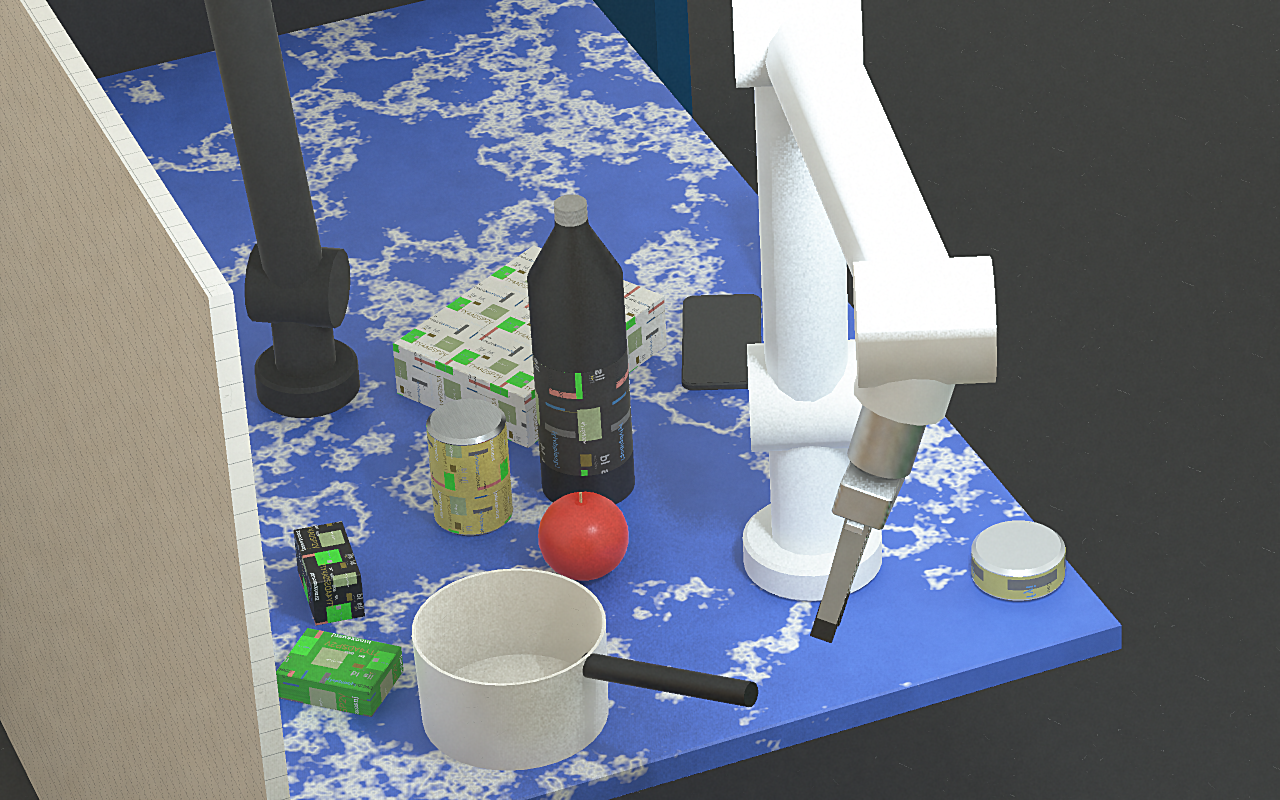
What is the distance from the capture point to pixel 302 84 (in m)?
5.147

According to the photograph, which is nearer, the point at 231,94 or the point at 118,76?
the point at 231,94

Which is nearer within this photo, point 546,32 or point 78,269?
point 78,269

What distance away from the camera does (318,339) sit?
4.590m

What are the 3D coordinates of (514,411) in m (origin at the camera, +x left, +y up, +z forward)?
(0.119, -0.011, 4.539)

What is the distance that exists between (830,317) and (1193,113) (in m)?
2.157

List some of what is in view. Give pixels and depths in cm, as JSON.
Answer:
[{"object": "pot", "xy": [529, 670], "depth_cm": 425.7}, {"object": "box", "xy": [339, 672], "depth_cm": 422.7}]

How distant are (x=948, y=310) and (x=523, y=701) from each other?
2.234 ft

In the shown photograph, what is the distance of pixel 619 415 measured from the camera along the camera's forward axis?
4.423 metres

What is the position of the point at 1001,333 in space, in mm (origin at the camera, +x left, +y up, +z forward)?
(-440, 81, 5810)

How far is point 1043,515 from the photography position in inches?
216.21

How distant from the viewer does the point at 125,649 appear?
4433 millimetres

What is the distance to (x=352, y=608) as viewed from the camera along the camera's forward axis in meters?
4.333

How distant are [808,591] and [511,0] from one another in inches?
46.38

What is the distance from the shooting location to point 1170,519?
547.3 centimetres

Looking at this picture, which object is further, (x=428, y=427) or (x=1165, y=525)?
(x=1165, y=525)

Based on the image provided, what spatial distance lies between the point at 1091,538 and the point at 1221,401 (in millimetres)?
319

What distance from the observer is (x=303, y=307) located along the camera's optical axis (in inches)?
179.10
